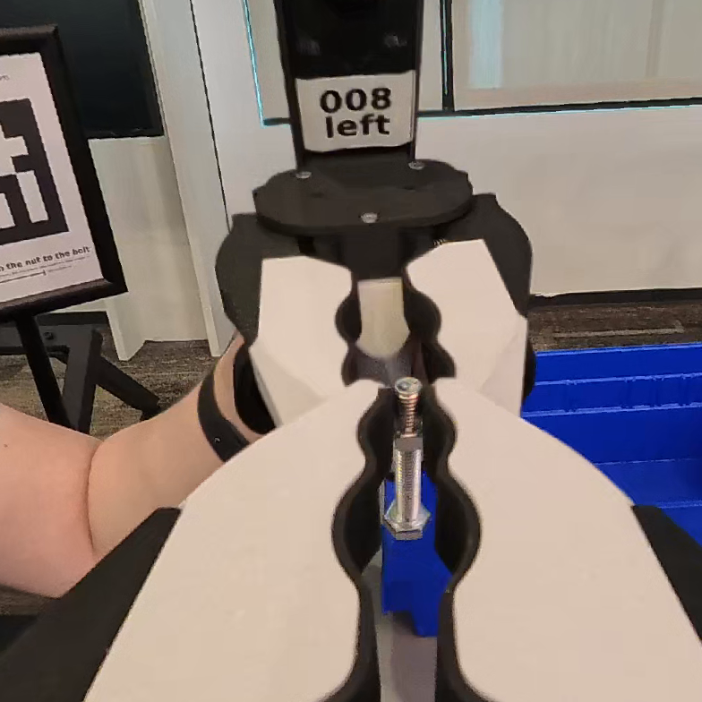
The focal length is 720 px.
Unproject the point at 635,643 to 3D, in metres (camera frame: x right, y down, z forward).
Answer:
(0.031, 0.031, 0.071)

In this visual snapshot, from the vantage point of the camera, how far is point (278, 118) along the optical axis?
2.929 meters

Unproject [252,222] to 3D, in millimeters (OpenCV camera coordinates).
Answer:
(-30, -40, 244)

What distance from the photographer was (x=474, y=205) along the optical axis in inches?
9.58

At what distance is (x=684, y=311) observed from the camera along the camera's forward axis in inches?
110.97

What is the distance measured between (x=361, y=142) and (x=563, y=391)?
365 mm

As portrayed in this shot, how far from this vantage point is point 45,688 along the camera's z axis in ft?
0.235

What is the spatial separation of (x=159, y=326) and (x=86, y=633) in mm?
2996

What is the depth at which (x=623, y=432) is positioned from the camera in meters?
0.572

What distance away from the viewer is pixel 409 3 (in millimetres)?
223

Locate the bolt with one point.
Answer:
(406, 483)

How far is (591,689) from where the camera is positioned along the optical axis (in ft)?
0.218

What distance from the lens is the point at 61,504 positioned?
0.433m
